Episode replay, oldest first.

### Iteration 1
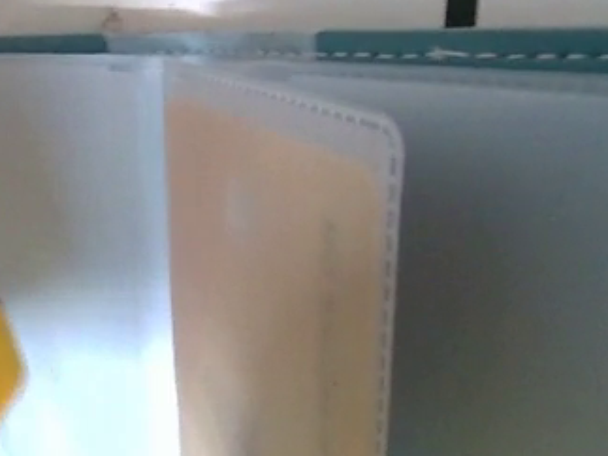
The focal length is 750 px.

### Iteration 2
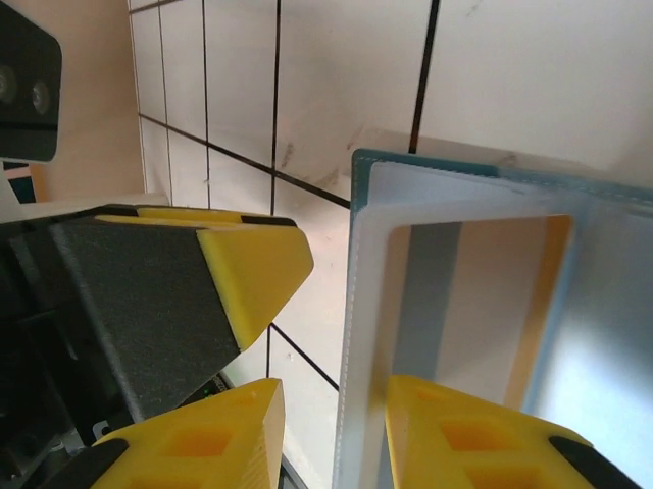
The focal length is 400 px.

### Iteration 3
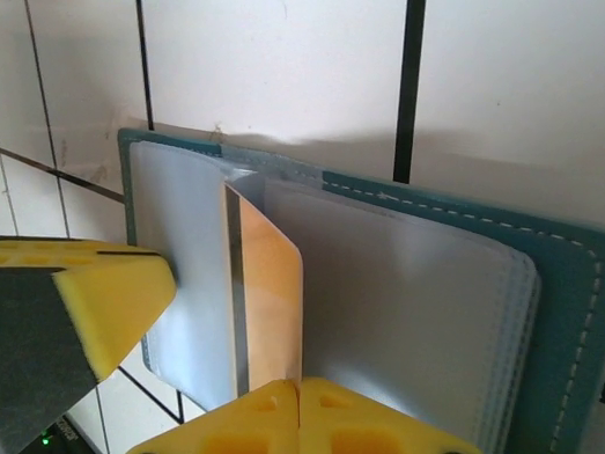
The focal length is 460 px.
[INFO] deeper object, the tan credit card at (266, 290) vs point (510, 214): tan credit card at (266, 290)
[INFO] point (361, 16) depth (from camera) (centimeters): 9
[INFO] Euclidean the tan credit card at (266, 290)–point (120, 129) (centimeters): 10
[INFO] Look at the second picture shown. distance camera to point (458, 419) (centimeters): 7
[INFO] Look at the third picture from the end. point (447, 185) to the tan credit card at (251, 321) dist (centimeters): 3
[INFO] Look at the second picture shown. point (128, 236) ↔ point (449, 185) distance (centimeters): 10
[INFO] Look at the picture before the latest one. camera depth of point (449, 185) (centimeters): 13
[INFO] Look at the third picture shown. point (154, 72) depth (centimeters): 15
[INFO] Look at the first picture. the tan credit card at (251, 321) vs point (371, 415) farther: tan credit card at (251, 321)
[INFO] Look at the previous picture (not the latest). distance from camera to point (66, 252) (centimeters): 10
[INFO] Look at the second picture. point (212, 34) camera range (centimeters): 26
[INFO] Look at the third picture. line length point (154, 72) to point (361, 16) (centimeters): 8
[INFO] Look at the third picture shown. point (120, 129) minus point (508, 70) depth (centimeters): 10
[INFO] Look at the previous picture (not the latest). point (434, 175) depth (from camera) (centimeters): 14
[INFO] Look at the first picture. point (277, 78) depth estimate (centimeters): 10
